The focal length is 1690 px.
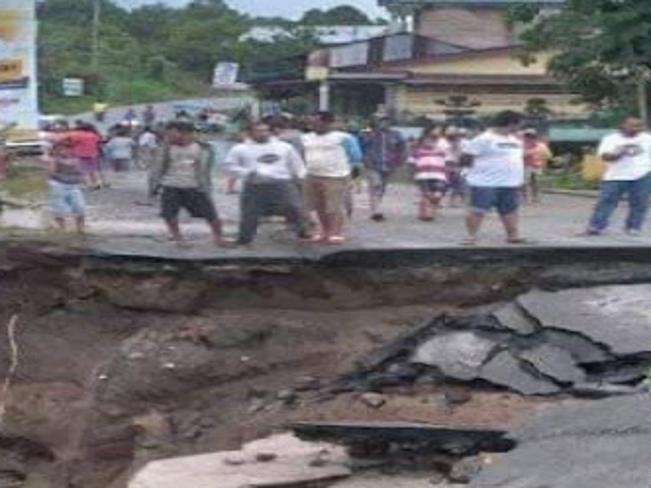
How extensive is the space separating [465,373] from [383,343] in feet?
5.21

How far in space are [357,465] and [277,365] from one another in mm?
4208

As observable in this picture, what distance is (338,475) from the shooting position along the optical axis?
876cm

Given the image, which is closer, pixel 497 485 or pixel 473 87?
pixel 497 485

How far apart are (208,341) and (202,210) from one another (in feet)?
5.73

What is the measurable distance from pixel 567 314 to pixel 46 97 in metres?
41.4

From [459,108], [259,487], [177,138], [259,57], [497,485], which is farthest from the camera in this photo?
[259,57]

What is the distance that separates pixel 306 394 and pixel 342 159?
3126 mm

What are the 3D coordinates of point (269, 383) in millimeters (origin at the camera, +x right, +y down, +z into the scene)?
(-426, 1063, 12930)

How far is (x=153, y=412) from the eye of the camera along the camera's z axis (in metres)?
13.0

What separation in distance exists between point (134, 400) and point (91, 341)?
2.55 feet

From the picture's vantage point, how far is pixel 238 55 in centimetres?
7577

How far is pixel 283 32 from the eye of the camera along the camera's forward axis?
78990 mm

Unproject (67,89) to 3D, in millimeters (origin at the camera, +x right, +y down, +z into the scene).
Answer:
(-8032, -4824, 53242)

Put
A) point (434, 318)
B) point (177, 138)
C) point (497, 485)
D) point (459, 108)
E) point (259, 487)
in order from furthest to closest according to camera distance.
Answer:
point (459, 108)
point (177, 138)
point (434, 318)
point (259, 487)
point (497, 485)

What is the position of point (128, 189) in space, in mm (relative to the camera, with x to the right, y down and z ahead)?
(-2802, -780, 24242)

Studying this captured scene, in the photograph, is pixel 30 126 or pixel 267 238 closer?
pixel 267 238

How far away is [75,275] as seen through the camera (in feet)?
44.8

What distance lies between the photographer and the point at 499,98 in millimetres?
45350

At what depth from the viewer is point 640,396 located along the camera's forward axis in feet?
27.0

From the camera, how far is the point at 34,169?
2370 cm

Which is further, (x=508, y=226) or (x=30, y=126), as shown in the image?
(x=30, y=126)

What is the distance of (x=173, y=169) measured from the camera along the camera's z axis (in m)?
14.6
